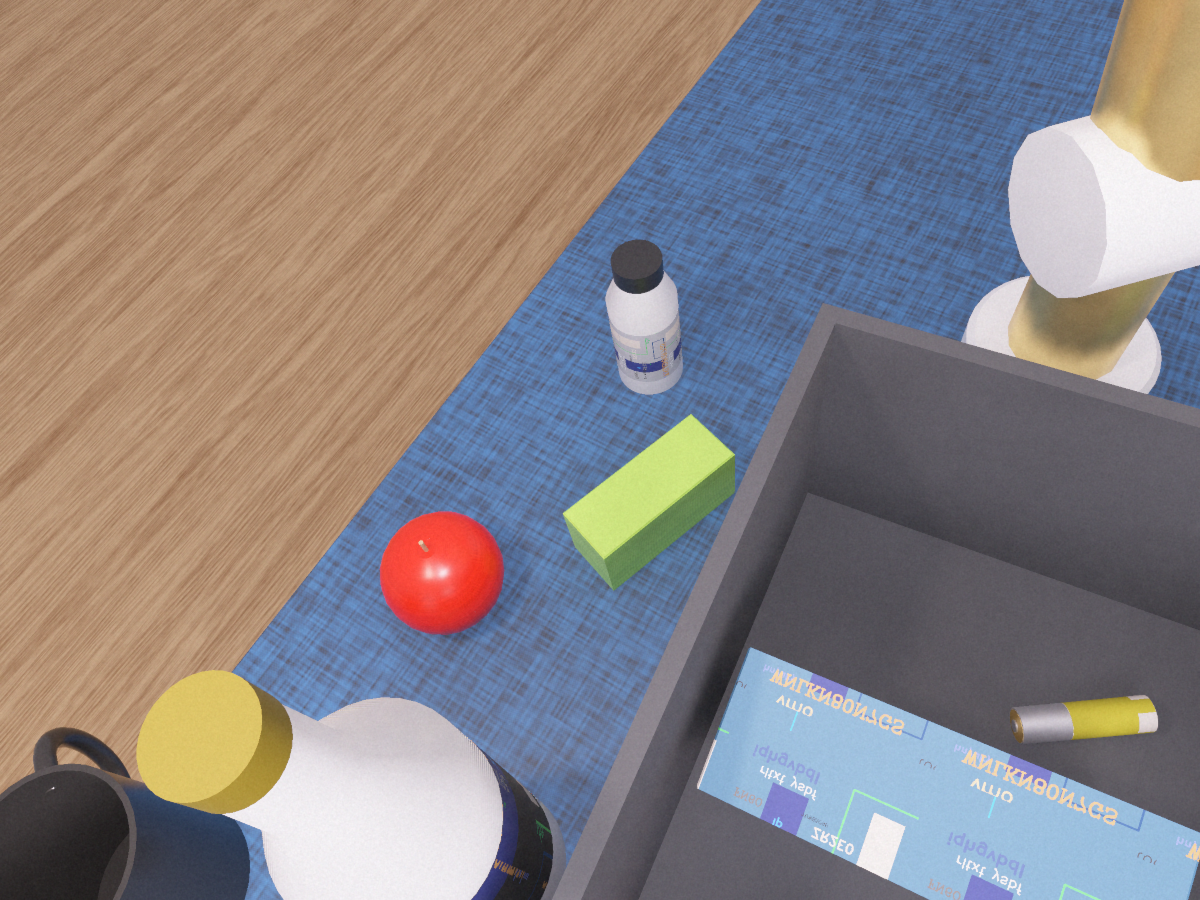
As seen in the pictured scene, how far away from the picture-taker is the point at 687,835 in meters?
0.459

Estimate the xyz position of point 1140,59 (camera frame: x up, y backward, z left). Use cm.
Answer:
(16.1, -37.0, -22.3)

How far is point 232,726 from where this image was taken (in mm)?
208

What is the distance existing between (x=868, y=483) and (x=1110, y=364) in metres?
0.157

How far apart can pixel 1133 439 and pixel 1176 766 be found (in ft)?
0.612

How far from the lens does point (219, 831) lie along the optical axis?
0.464 m

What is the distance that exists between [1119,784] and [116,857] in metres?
0.526

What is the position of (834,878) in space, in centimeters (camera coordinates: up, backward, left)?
(-21.0, -44.1, -11.5)

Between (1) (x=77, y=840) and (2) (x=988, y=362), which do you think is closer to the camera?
(2) (x=988, y=362)

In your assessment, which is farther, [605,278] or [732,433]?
[605,278]

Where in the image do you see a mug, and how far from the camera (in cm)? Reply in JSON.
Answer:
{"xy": [90, 834], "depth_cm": 46.8}

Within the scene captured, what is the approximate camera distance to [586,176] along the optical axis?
1963mm

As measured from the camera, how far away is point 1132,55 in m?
0.373

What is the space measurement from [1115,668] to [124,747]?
4.831ft

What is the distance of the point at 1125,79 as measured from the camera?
38.1 cm

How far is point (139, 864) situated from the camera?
1.275ft

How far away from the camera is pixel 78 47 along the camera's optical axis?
8.057 feet

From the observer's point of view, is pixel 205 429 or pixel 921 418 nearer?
pixel 921 418
